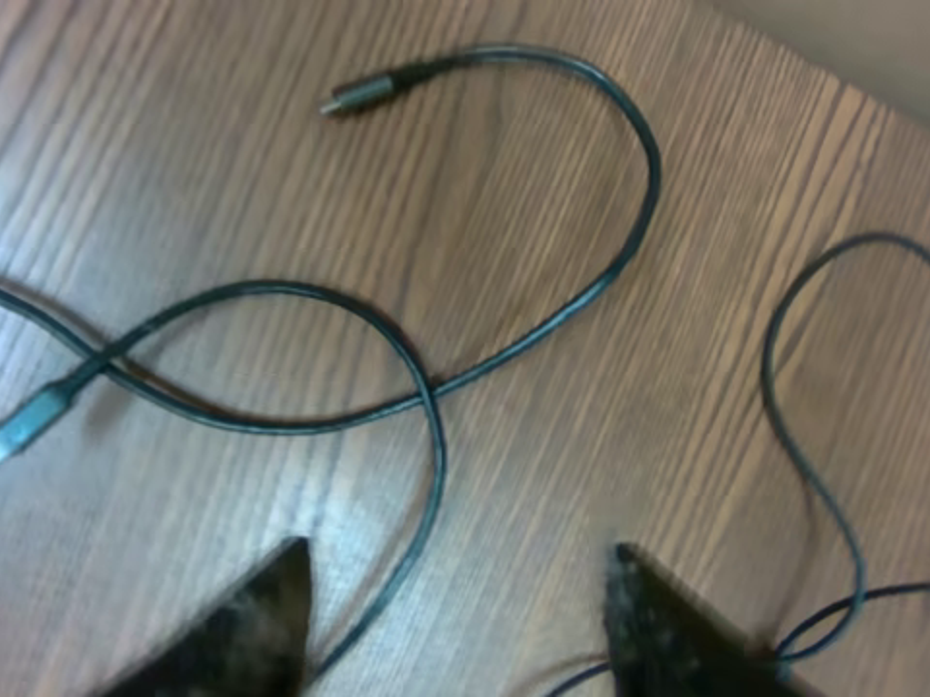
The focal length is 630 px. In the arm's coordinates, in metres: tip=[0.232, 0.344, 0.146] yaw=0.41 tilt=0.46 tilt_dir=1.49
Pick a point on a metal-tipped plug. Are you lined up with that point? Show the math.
Metal-tipped plug: pixel (45, 407)
Spot straight below the gripper: (374, 418)
Gap right in the image ~ -0.113 m
Gap up in the image ~ 0.006 m
Image right, in the arm's axes = (cos(yaw), sin(yaw)) = (cos(0.41), sin(0.41)) = (0.917, 0.399)
Image up, in the arm's axes = (-sin(yaw), cos(yaw)) = (-0.399, 0.917)
Move = gap right * image right + gap up * image up = -0.113 * (0.917, 0.399) + 0.006 * (-0.399, 0.917) = (-0.106, -0.040) m
Goal = tip + move = (0.232, 0.344) + (-0.106, -0.040) = (0.126, 0.304) m
Distance to move = sqrt((-0.106)**2 + (-0.040)**2) = 0.113 m
Lined up (within 0.02 m)? 0.113 >= 0.02, so no
